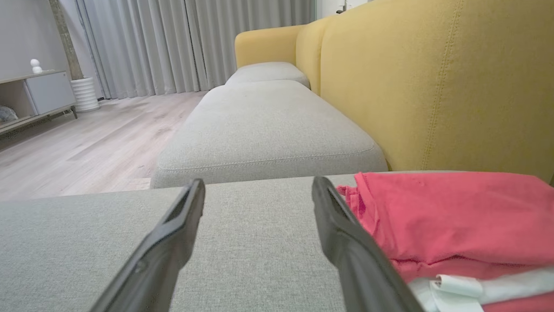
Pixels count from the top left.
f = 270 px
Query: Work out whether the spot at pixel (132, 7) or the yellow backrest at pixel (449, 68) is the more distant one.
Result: The spot at pixel (132, 7).
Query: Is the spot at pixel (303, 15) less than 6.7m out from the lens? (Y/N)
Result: Y.
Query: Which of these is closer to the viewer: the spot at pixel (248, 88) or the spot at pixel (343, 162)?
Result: The spot at pixel (343, 162).
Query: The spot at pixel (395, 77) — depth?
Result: 0.622m.
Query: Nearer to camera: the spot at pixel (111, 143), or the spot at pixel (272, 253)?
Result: The spot at pixel (272, 253).
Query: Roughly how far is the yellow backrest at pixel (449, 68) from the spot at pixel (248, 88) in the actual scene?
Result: 0.883m.
